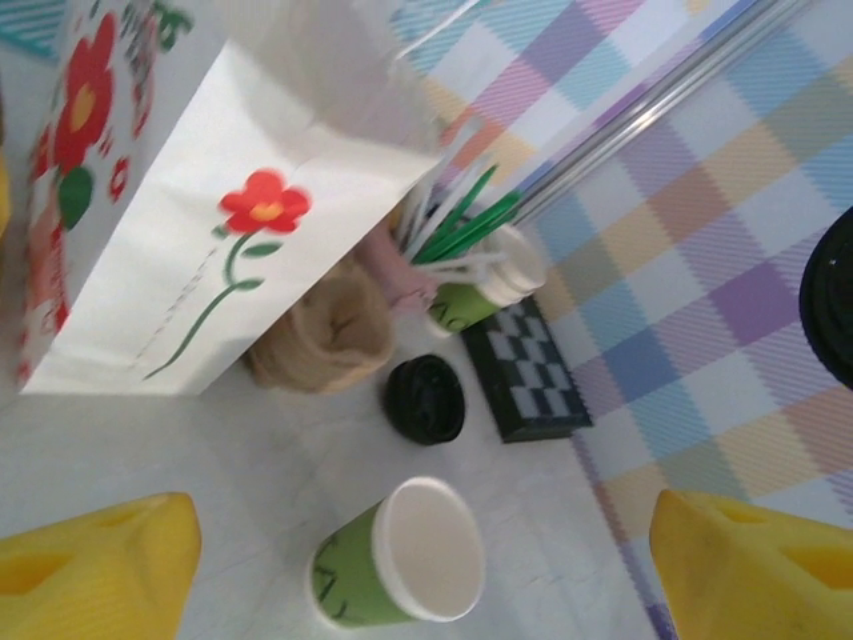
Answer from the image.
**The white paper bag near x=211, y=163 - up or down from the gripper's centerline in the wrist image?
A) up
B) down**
A) up

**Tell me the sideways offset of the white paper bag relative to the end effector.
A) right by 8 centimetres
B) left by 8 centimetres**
B) left by 8 centimetres

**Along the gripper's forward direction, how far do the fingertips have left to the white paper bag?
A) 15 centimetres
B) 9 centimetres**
A) 15 centimetres

